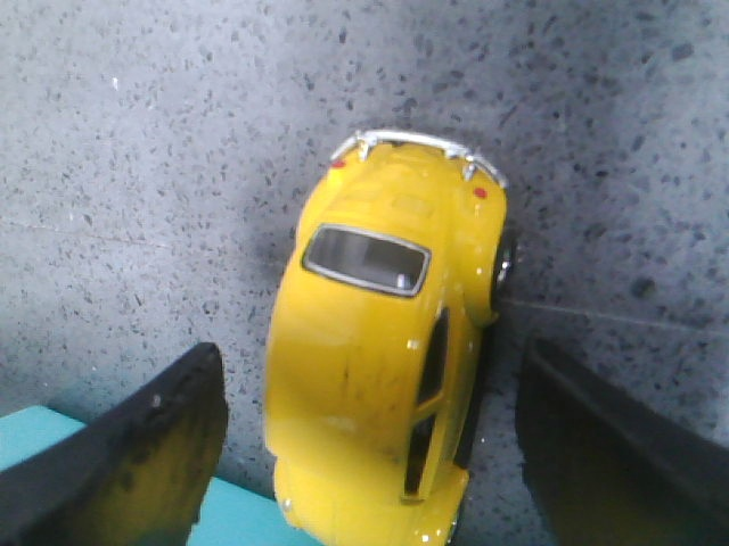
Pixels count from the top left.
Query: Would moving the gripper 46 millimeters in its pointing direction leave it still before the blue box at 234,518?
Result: Nope.
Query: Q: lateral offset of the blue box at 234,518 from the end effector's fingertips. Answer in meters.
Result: 0.037 meters left.
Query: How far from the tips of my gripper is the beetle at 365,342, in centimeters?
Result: 1.9 centimeters.
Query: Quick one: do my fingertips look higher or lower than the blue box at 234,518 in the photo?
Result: Higher.
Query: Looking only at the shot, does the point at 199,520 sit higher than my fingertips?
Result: Nope.
